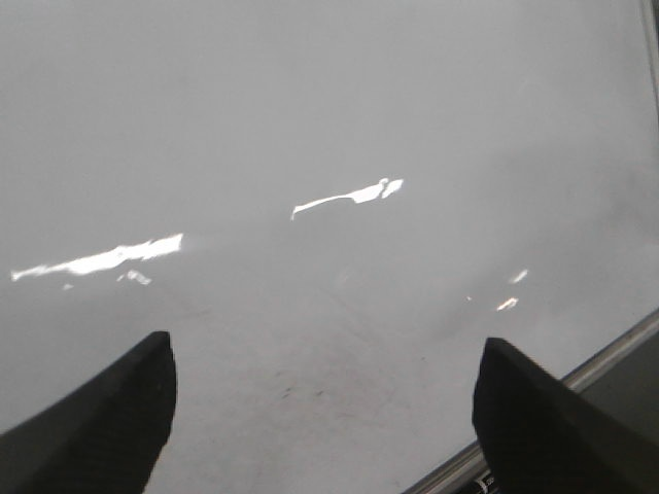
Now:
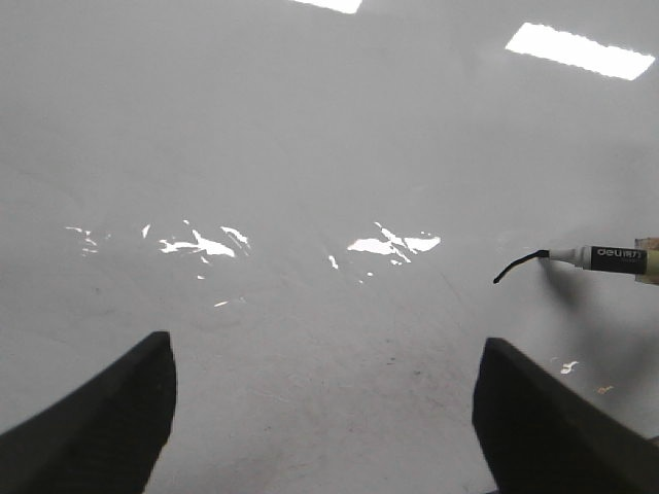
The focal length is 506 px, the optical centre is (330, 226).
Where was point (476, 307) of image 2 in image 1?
[354, 308]
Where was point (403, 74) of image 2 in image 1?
[204, 92]
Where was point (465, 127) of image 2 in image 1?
[295, 129]
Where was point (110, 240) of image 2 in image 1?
out of view
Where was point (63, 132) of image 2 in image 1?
out of view
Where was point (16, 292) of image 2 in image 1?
out of view
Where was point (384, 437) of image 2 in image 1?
[288, 472]
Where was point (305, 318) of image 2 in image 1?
hidden
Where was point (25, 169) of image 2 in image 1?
out of view
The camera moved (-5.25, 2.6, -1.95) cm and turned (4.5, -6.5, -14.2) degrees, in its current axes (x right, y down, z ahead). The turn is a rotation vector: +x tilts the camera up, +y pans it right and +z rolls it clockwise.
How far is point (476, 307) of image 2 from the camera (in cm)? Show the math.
Same point in image 1: (354, 308)
Lens distortion: small
Corrected for the turn = (354, 308) rotated by (-4.5, 6.5, 14.2) degrees = (386, 361)
Shift in x = 386 − 476 = -90 px
Pixels from centre = 386 − 330 = 56 px
Depth = (focal length × move right − pixels from centre × move ahead) / shift = (506 × (-5.25) − 56 × (-1.95)) / (-90) = (-2656.5 − (-109.2)) / (-90) = -2547.3 / (-90) = 28.3 cm
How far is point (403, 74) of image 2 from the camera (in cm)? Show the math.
Same point in image 1: (204, 92)
Lens distortion: small
Corrected for the turn = (204, 92) rotated by (-4.5, 6.5, 14.2) degrees = (295, 117)
Shift in x = 295 − 403 = -108 px
Pixels from centre = 295 − 330 = -35 px
Depth = (focal length × move right − pixels from centre × move ahead) / shift = (506 × (-5.25) − (-35) × (-1.95)) / (-108) = (-2656.5 − 68.25) / (-108) = -2724.75 / (-108) = 25.2 cm
